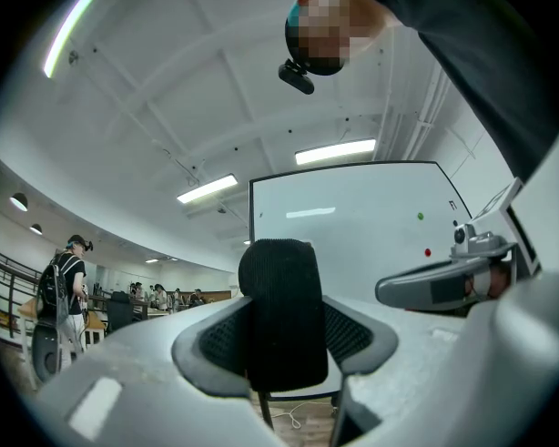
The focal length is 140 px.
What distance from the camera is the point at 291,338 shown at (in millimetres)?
76

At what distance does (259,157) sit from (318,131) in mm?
1248

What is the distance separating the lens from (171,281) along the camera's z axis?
3.901 meters

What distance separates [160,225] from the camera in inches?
122.00

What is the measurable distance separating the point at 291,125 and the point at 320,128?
52.2 centimetres

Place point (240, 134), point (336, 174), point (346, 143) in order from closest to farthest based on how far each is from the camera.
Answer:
1. point (336, 174)
2. point (346, 143)
3. point (240, 134)

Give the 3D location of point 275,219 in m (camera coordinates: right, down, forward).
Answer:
(-0.016, -0.014, 0.544)

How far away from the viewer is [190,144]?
216.6cm

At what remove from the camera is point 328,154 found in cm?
175.2

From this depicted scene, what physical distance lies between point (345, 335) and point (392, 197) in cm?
67.1

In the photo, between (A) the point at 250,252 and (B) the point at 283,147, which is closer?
(A) the point at 250,252

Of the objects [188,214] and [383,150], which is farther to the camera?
[188,214]

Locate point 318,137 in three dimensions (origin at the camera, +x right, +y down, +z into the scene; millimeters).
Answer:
(728, -1625, 2309)

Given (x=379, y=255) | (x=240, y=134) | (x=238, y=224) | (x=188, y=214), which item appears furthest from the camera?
(x=238, y=224)

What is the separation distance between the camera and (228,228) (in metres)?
4.842

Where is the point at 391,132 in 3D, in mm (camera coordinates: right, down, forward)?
(2036, -1683, 1828)

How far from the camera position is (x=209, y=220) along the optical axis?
434.9 cm

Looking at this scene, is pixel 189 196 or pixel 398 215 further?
pixel 189 196

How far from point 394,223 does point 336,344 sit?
579mm

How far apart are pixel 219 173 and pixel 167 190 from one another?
1581mm

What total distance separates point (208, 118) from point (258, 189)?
2291 mm

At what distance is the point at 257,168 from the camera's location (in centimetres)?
289.0

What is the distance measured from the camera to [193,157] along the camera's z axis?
241.2 centimetres
